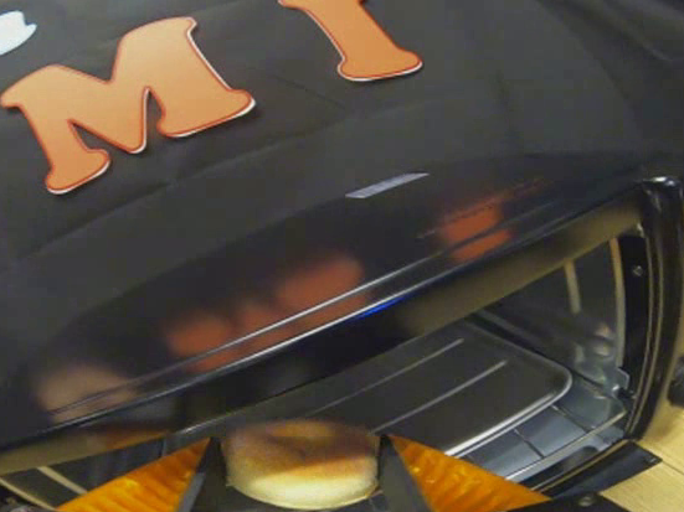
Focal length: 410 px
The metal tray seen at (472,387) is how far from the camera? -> 202 mm
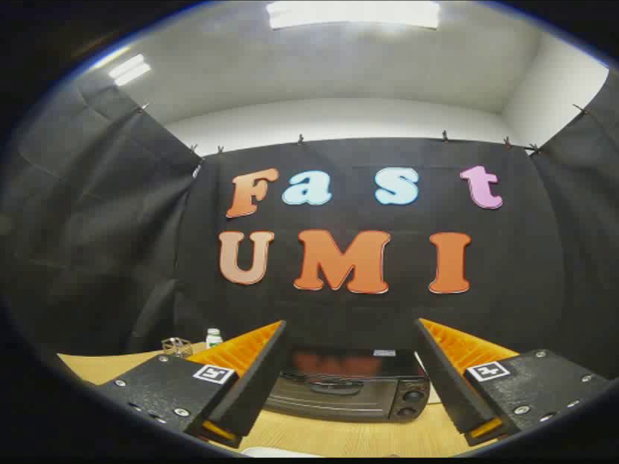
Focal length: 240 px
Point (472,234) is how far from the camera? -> 791 mm
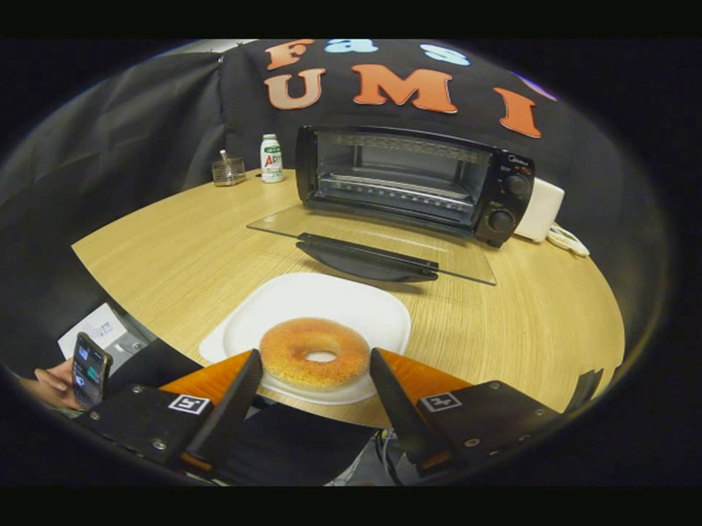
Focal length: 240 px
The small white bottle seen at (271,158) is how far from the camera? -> 598 mm
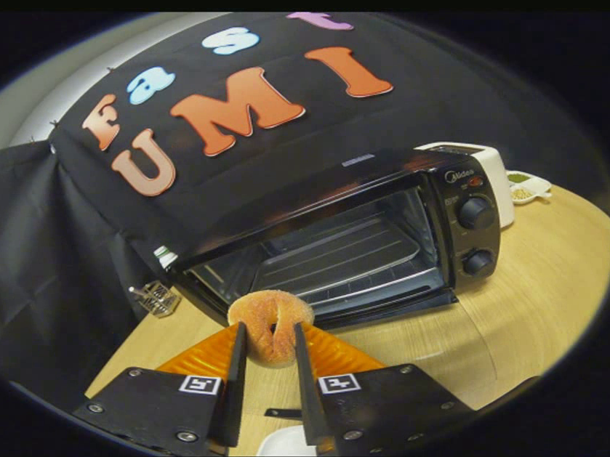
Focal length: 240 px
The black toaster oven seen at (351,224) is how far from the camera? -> 435 mm
